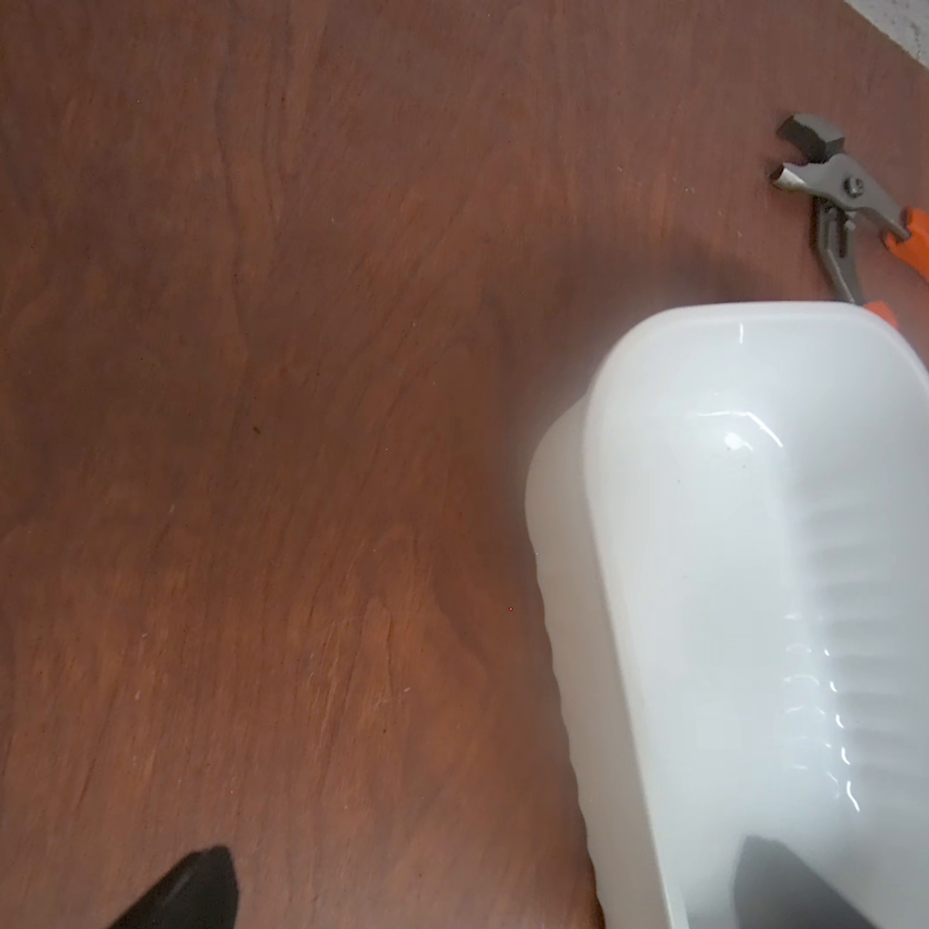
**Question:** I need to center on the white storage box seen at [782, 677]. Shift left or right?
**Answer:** Right, that's it.

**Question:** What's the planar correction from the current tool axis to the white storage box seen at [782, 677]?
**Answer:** Shift 13.0 cm to the right and 8.9 cm down.

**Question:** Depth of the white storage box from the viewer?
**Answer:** I'd estimate 26.4 cm.

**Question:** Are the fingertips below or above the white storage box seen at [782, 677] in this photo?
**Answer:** In the photo, the fingertips are below the white storage box seen at [782, 677].

